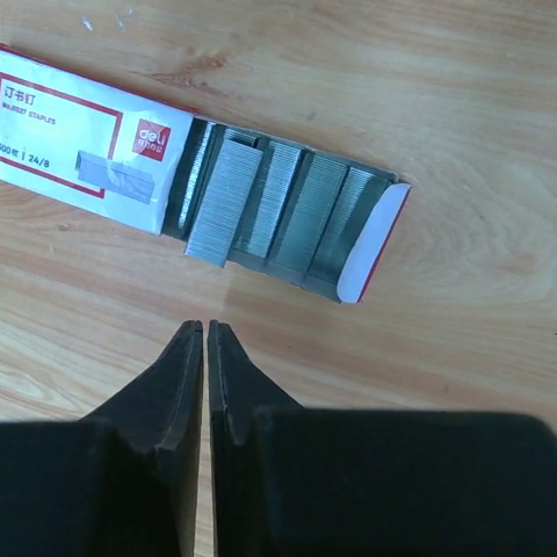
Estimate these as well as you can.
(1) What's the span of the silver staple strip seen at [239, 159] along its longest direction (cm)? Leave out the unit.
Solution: 3.5
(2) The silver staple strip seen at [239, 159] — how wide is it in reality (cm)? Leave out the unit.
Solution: 1.2
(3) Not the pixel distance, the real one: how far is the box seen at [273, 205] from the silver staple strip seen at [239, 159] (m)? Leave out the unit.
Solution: 0.017
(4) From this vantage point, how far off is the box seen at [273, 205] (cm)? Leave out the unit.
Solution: 14.6
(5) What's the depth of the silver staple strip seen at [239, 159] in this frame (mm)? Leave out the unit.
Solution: 144
